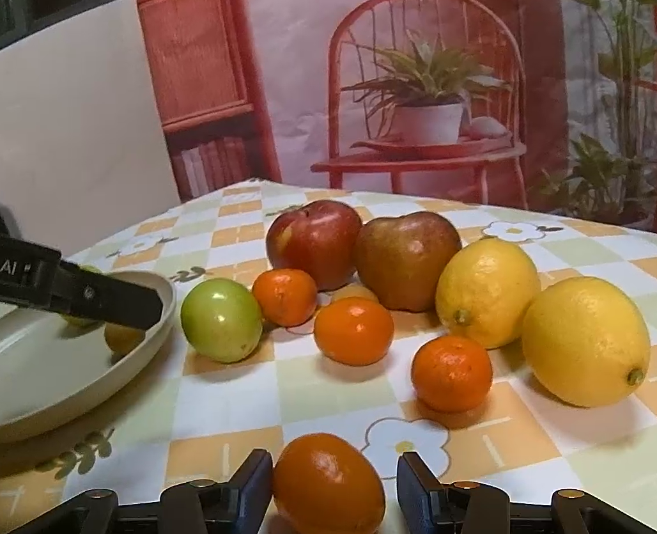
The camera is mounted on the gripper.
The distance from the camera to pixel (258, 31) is 833 mm.
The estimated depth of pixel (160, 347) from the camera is 268 mm.
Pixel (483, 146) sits 957 mm from the camera.
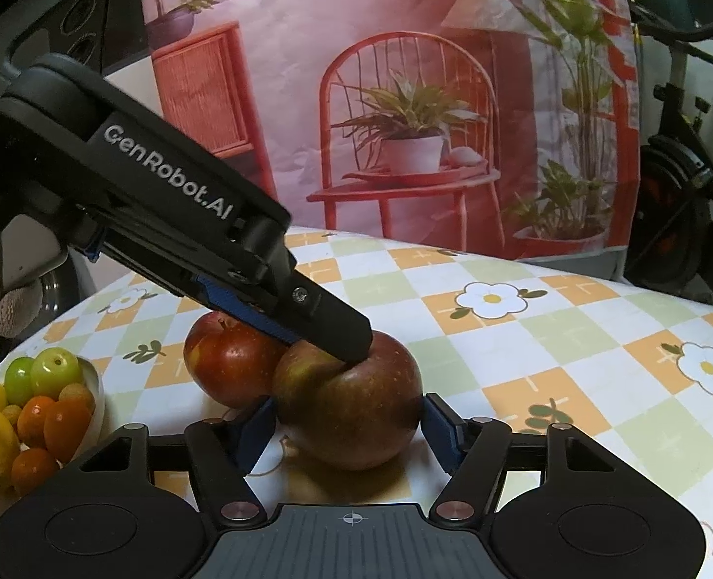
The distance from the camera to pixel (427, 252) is 366 mm.
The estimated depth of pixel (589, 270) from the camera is 958 mm.
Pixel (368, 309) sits 282 mm from the camera.
